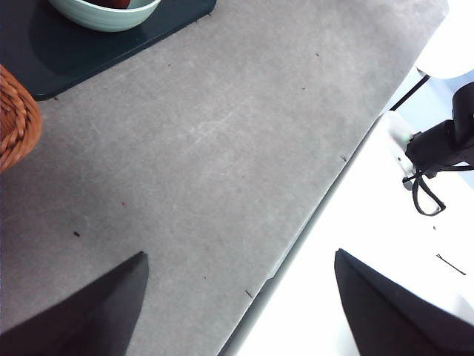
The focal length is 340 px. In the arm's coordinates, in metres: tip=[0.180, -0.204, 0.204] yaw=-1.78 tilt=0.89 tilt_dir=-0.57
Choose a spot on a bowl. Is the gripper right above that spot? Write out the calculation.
Bowl: at (92, 16)
Where the gripper would land: (156, 307)
Gap right in the image ≈ -0.089 m
Gap up in the image ≈ 0.225 m
Image right, in the arm's axes = (cos(yaw), sin(yaw)) = (cos(-1.78), sin(-1.78)) = (-0.208, -0.978)
Image up, in the arm's axes = (-sin(yaw), cos(yaw)) = (0.978, -0.208)
Move = gap right × image right + gap up × image up = -0.089 × (-0.208, -0.978) + 0.225 × (0.978, -0.208) = (0.239, 0.040) m
Target = tip + move = (0.180, -0.204) + (0.239, 0.040) = (0.419, -0.164) m
Length of the move = √(0.239² + 0.040²) = 0.242 m
Lined up (within 0.02 m)? 0.242 ≥ 0.02, so no
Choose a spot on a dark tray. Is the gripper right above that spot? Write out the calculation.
Dark tray: at (52, 53)
Where the gripper would land: (156, 307)
Gap right in the image ≈ -0.119 m
Gap up in the image ≈ 0.208 m
Image right, in the arm's axes = (cos(yaw), sin(yaw)) = (cos(-1.78), sin(-1.78)) = (-0.208, -0.978)
Image up, in the arm's axes = (-sin(yaw), cos(yaw)) = (0.978, -0.208)
Move = gap right × image right + gap up × image up = -0.119 × (-0.208, -0.978) + 0.208 × (0.978, -0.208) = (0.228, 0.073) m
Target = tip + move = (0.180, -0.204) + (0.228, 0.073) = (0.408, -0.131) m
Length of the move = √(0.228² + 0.073²) = 0.239 m
Lined up (within 0.02 m)? 0.239 ≥ 0.02, so no
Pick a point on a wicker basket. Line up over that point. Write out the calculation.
Wicker basket: at (20, 115)
Where the gripper would land: (156, 307)
Gap right in the image ≈ -0.112 m
Gap up in the image ≈ 0.107 m
Image right, in the arm's axes = (cos(yaw), sin(yaw)) = (cos(-1.78), sin(-1.78)) = (-0.208, -0.978)
Image up, in the arm's axes = (-sin(yaw), cos(yaw)) = (0.978, -0.208)
Move = gap right × image right + gap up × image up = -0.112 × (-0.208, -0.978) + 0.107 × (0.978, -0.208) = (0.128, 0.087) m
Target = tip + move = (0.180, -0.204) + (0.128, 0.087) = (0.308, -0.117) m
Length of the move = √(0.128² + 0.087²) = 0.155 m
Already lined up (within 0.02 m)? 0.155 ≥ 0.02, so no
